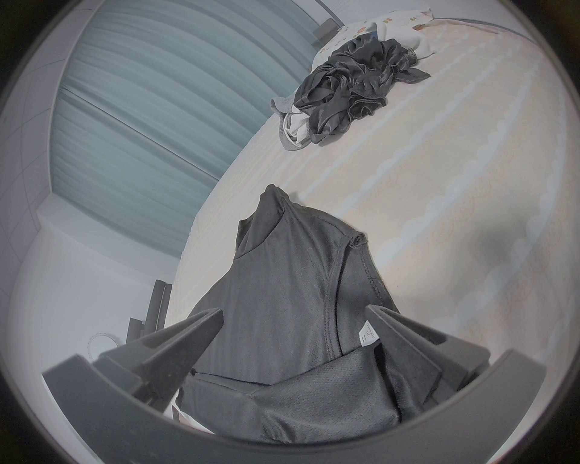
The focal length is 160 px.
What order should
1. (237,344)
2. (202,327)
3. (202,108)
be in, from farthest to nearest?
1. (202,108)
2. (237,344)
3. (202,327)

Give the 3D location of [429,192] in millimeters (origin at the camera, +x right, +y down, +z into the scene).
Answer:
(129, -37, 112)

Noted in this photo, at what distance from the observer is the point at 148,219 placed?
1613mm

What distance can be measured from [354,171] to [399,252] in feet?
0.404

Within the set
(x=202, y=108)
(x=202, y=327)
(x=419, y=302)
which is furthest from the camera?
(x=202, y=108)

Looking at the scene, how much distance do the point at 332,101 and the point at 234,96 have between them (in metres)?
1.344

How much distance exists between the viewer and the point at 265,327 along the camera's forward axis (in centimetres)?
18.3

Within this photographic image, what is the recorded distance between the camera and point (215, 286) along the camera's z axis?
0.344 meters

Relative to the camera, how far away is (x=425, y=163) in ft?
0.400

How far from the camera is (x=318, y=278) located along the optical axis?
0.162 meters

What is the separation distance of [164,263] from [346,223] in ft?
8.882

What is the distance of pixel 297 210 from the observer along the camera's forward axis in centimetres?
21.1

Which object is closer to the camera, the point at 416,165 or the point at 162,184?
the point at 416,165

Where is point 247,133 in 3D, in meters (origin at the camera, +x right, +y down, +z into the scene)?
(-0.389, -0.911, 1.275)

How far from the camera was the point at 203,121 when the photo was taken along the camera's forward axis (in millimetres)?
1115

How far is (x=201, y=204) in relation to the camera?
1682 mm

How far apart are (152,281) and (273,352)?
100.47 inches

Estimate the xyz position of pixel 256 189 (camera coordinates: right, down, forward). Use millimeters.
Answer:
(-91, -119, 421)

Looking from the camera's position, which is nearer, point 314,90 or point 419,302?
point 419,302

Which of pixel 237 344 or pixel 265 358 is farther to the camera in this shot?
pixel 237 344

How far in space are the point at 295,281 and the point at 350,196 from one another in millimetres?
122

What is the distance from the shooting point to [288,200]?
9.05 inches

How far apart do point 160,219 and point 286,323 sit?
7.374ft
